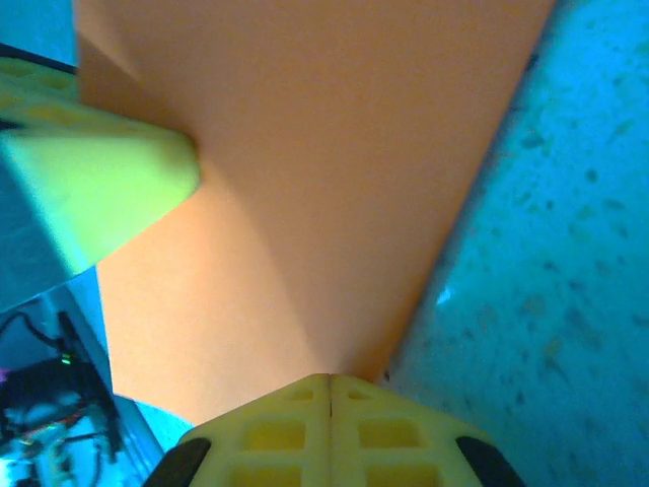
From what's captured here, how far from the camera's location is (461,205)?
2.81 inches

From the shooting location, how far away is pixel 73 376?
0.40 metres

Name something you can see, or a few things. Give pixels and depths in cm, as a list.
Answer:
- sheet [304,203]: 8.8 cm

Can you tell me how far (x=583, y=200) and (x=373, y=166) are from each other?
3.5 centimetres

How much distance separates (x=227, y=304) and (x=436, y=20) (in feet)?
0.29

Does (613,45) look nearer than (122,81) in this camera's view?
Yes

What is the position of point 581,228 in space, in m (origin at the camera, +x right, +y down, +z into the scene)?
(0.038, -0.003, 0.058)

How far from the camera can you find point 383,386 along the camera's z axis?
95 millimetres

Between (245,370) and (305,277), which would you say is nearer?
(305,277)

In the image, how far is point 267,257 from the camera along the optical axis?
0.10 metres

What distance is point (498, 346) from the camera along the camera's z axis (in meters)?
0.07

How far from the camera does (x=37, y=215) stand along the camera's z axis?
8.3 centimetres

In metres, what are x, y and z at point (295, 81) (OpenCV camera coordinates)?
(-0.006, -0.033, 0.079)

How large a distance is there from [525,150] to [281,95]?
0.158ft

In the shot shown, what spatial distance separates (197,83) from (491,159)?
6.6 centimetres

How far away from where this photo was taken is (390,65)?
0.225 ft

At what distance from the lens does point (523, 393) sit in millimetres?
69

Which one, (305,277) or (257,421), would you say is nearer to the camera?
(257,421)
